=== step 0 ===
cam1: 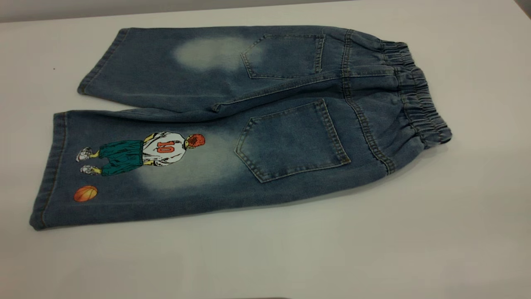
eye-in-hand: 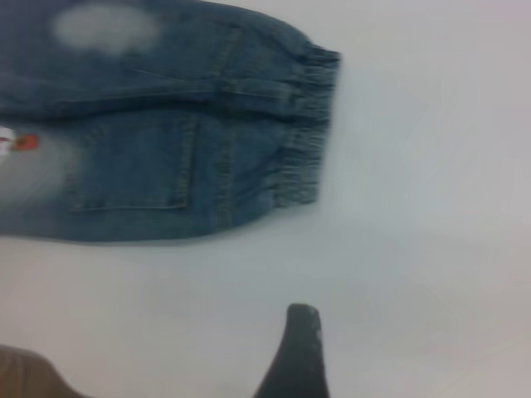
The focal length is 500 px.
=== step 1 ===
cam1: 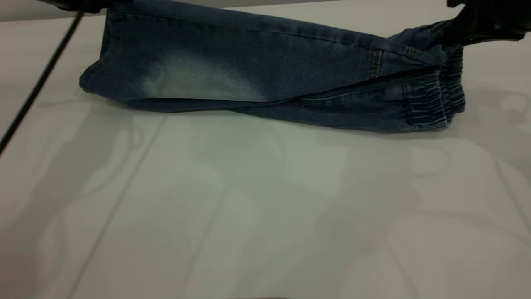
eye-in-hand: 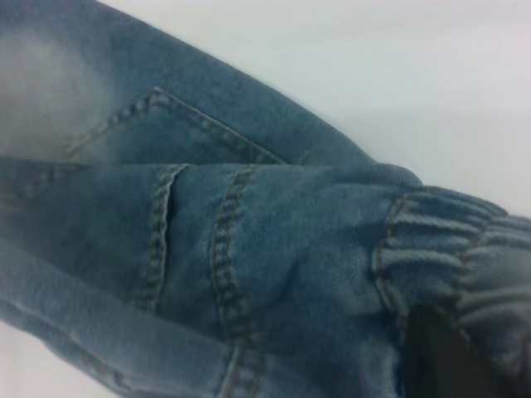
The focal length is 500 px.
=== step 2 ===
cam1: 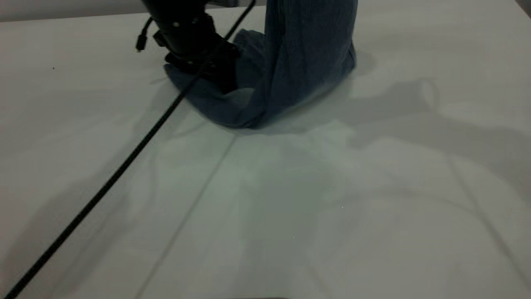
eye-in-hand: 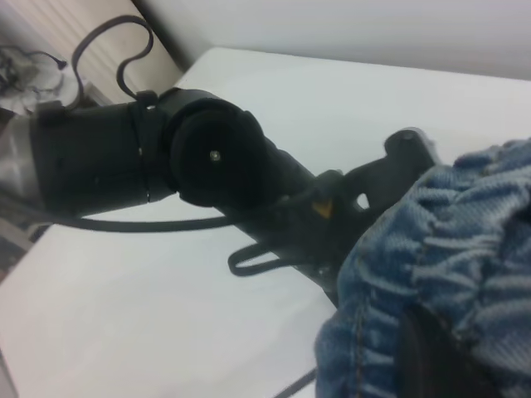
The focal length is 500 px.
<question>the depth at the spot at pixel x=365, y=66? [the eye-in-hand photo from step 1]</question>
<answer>around 23.9 centimetres</answer>
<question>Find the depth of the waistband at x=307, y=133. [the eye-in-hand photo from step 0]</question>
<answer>around 49.8 centimetres</answer>
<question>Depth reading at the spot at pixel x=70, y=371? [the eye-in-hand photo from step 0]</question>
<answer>around 40.2 centimetres</answer>
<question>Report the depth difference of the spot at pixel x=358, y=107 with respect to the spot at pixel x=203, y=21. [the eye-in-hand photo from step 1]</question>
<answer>around -3.6 centimetres</answer>
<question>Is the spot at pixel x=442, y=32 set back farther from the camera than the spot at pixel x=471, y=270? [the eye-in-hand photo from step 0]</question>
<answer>yes</answer>
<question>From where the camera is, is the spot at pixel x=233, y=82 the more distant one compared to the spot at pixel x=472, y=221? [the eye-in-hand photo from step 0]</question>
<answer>yes</answer>
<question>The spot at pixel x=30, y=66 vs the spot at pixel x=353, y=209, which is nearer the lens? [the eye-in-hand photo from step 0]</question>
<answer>the spot at pixel x=353, y=209</answer>
